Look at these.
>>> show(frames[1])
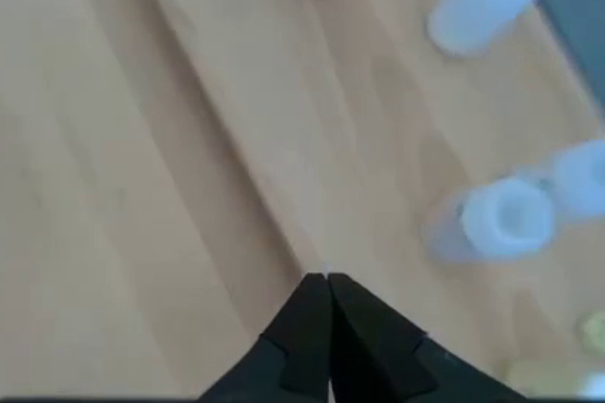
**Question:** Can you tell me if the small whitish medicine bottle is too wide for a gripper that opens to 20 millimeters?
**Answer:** yep

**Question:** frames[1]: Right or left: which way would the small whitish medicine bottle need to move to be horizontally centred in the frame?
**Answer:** left

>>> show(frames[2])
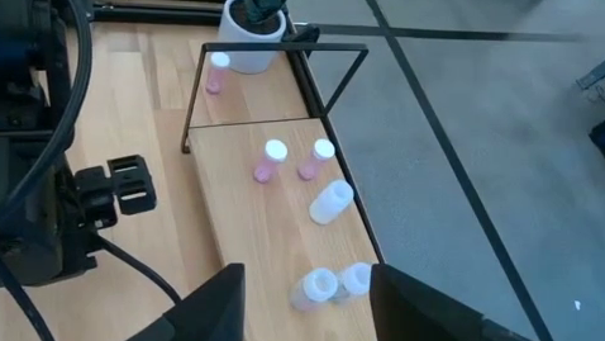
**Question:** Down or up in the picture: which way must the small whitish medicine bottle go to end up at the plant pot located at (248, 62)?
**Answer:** up

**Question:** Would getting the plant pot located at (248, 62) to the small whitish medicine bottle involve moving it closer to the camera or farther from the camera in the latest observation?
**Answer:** closer

